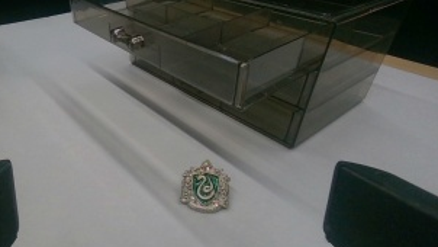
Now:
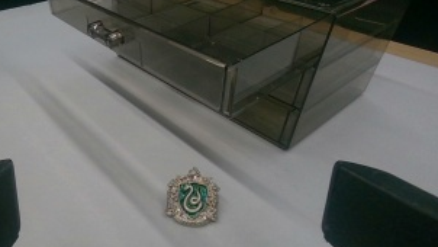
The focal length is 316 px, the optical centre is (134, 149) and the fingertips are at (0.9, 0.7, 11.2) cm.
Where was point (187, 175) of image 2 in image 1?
[200, 167]
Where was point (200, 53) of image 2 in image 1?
[216, 51]
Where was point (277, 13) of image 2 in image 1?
[281, 27]
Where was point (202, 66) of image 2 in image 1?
[215, 66]
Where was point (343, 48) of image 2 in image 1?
[343, 55]
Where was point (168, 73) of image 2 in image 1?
[184, 74]
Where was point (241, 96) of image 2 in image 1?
[251, 93]
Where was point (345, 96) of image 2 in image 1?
[347, 102]
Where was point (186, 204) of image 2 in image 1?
[199, 192]
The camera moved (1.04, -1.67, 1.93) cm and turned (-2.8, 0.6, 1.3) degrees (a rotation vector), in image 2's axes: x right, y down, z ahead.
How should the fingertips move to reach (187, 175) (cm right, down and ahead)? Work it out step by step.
In image 1: (200, 167)
Lens distortion: small
With the camera's turn undone = (200, 167) rotated by (2.8, -0.6, -1.3) degrees = (197, 150)
Shift in y = 150 - 175 = -25 px
Pixels from centre = 150 - 149 = 1 px
Depth = (focal length * move down - pixels from centre * move ahead) / shift = (316 * (-1.67) - 1 * 1.93) / (-25) = (-527.72 - 1.93) / (-25) = -529.65 / (-25) = 21.2 cm
Right of the camera = (x - centre x) * depth / focal length = (187 - 134) * 21.2 / 316 = 3.6 cm
Down from the camera = (y - centre y) * depth / focal length = (175 - 149) * 21.2 / 316 = 1.7 cm
Offset = (right, down, depth) - fingertips = (3.6, 1.7, 21.2) - (0.9, 0.7, 11.2) = (2.7, 1.0, 10.0) cm
Would the fingertips close on that exact spot? no
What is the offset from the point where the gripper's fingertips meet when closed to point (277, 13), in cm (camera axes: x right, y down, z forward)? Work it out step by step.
In image 1: (281, 27)
Lens distortion: small
With the camera's turn undone = (281, 27) rotated by (2.8, -0.6, -1.3) degrees = (277, 6)
Shift in y = 6 - 13 = -7 px, too small to triangulate
Depth ≈ 21.2 cm
Right of the camera = (x - centre x) * depth / focal length = (277 - 134) * 21.2 / 316 = 9.6 cm
Down from the camera = (y - centre y) * depth / focal length = (13 - 149) * 21.2 / 316 = -9.1 cm
Offset = (right, down, depth) - fingertips = (9.6, -9.1, 21.2) - (0.9, 0.7, 11.2) = (8.7, -9.8, 10.0) cm
Would the fingertips close on that exact spot? no
